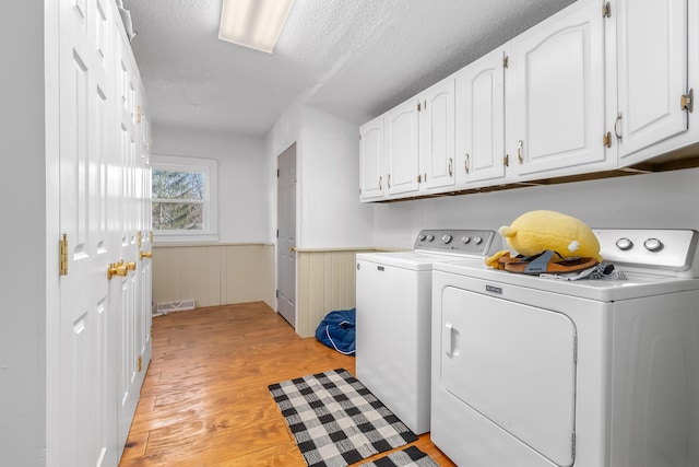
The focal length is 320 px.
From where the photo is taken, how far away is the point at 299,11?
179 centimetres

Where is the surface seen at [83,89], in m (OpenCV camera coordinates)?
(-0.74, -0.40, 0.89)

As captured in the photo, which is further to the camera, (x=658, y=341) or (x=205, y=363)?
(x=205, y=363)

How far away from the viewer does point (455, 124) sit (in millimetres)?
1931

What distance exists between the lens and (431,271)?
64.7 inches

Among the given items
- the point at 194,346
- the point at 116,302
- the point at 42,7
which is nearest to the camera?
the point at 42,7

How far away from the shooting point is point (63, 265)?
2.33 ft

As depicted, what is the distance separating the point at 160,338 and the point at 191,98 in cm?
233

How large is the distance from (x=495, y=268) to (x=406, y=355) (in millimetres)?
693

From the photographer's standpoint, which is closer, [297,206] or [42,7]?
[42,7]

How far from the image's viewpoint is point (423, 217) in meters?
2.68

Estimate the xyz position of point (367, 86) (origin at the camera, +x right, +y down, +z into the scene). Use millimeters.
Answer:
(145, -1175, 2551)

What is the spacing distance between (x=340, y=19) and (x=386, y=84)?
73 cm

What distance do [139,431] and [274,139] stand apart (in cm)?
319

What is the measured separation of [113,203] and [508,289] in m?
1.56

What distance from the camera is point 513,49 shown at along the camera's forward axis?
1574mm

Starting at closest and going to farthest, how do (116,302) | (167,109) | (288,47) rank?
1. (116,302)
2. (288,47)
3. (167,109)

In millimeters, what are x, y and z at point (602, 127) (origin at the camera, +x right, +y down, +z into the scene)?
(999, -418, 1255)

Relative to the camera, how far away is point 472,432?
1.33 meters

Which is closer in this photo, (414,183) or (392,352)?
(392,352)

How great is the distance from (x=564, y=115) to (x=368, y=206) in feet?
6.93

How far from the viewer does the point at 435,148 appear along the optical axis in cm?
211

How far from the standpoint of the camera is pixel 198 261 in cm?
417
